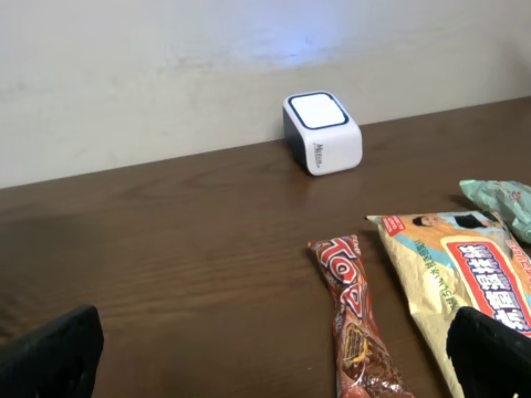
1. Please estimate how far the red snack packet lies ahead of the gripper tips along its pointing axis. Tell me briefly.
Roughly 3.6 inches ahead of the tips.
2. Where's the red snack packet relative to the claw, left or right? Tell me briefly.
Right!
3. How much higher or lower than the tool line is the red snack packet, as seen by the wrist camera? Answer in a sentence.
It's 5.3 inches down.
